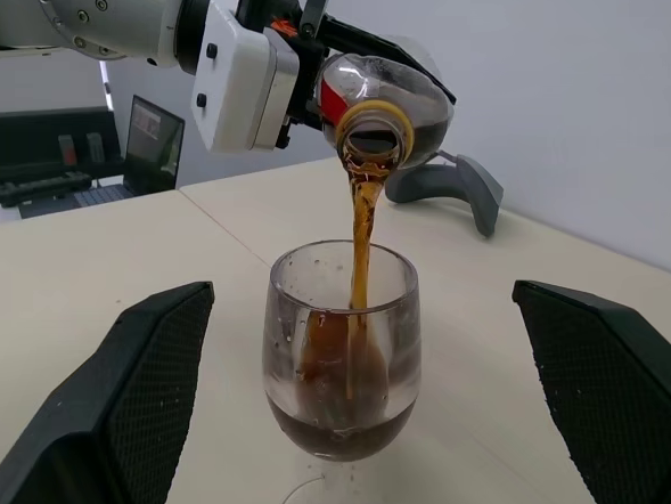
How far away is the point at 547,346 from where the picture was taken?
91 millimetres

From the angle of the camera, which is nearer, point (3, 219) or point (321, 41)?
point (321, 41)

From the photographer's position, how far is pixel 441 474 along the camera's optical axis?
30.5 cm

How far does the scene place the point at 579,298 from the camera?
0.269 ft

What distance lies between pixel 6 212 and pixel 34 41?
766 mm

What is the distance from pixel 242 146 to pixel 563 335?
0.438 ft

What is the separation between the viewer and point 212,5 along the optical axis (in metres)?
0.169

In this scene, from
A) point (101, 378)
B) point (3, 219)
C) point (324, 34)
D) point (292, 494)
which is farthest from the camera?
point (3, 219)

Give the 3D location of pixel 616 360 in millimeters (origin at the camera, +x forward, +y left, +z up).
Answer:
(71, -43, -17)

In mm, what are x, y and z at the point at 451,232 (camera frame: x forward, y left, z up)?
(628, -160, 27)

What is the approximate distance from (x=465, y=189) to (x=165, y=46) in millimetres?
498

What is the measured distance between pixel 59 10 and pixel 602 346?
10.10 inches

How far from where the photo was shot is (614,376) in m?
0.071

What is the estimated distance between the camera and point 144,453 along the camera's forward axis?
2.54 inches

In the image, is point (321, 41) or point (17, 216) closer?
point (321, 41)

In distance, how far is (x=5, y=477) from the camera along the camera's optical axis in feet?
0.168

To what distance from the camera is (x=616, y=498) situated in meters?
0.070
